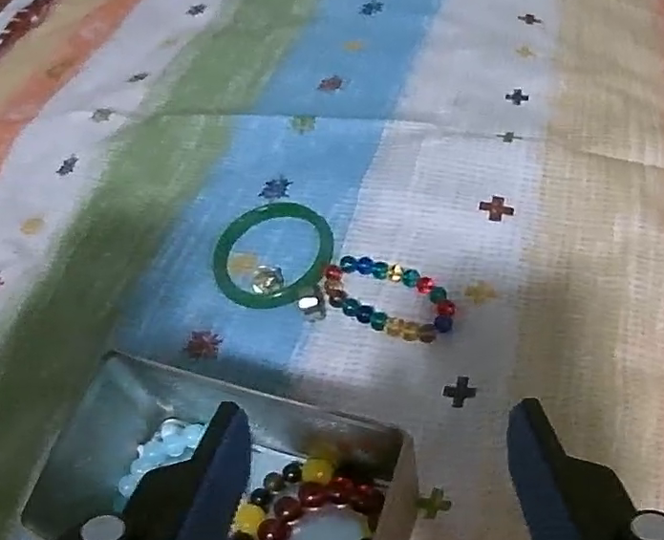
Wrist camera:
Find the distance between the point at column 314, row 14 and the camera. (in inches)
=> About 20.0 inches.
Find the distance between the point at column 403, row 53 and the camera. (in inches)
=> About 17.6 inches.
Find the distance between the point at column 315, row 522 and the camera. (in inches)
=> About 9.7 inches.
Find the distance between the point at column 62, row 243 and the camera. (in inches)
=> About 15.2 inches.
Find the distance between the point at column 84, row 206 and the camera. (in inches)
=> About 15.9 inches.
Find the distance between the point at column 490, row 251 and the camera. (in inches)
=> About 12.5 inches.
